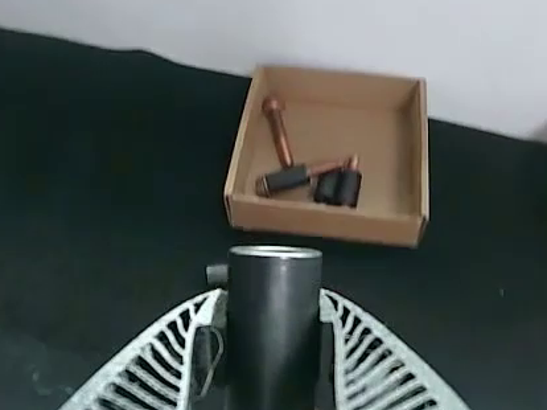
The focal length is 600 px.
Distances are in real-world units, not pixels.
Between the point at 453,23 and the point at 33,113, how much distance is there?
0.39 m

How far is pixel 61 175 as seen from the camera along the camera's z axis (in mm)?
533

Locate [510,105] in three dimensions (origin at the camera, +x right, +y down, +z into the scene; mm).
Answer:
(211, -89, 528)

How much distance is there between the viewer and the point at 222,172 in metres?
0.53

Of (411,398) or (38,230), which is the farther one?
(38,230)

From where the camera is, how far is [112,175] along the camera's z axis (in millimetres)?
534

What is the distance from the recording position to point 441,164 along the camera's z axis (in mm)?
528

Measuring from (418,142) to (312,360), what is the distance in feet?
1.34

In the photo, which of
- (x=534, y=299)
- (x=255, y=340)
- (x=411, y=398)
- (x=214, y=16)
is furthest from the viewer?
(x=214, y=16)

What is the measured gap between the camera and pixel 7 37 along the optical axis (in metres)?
0.66

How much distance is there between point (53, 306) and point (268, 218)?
0.17 metres

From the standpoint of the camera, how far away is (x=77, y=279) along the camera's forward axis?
471mm

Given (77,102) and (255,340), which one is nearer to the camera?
(255,340)

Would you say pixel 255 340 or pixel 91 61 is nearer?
pixel 255 340

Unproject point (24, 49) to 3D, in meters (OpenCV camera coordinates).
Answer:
(-0.260, -0.163, 0.641)

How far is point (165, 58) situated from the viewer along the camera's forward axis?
2.045 ft

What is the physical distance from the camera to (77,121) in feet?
1.89

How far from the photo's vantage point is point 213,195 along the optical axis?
1.690 ft

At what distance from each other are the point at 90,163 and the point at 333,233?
0.23 m

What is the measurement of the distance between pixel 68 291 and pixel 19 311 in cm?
3.6

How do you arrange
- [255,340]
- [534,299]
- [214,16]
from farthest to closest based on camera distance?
[214,16]
[534,299]
[255,340]

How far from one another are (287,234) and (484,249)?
0.16 metres

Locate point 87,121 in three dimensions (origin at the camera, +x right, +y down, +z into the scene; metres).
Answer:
(-0.175, -0.079, 0.574)
